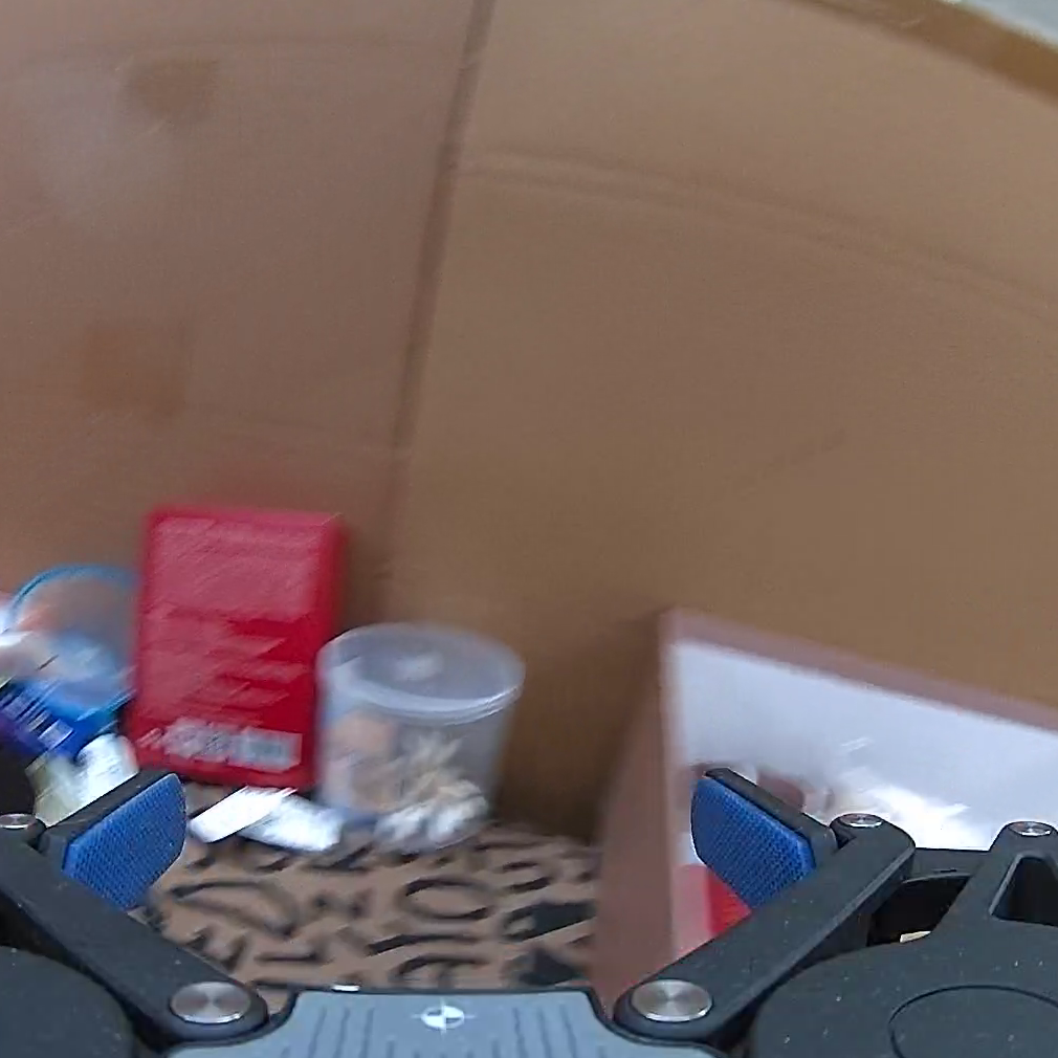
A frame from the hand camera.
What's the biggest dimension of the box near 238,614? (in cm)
13.8 cm
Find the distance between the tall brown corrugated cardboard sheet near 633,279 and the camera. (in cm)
34.6 cm
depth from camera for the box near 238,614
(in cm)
38.0 cm
